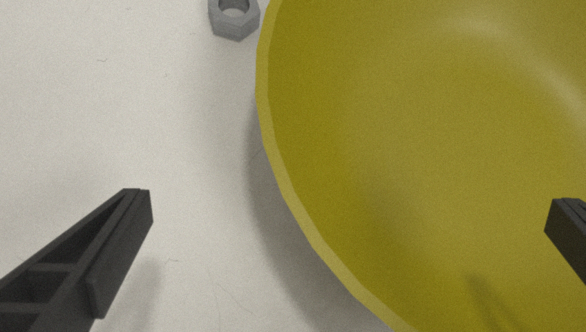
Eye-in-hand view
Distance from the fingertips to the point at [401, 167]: 5.9cm.
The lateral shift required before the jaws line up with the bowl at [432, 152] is 3.2cm to the right.
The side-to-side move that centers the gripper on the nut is 3.3cm to the left.
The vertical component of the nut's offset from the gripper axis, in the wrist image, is 2.4cm up.
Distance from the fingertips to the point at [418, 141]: 6.7cm.
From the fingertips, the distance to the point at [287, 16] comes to 5.9cm.
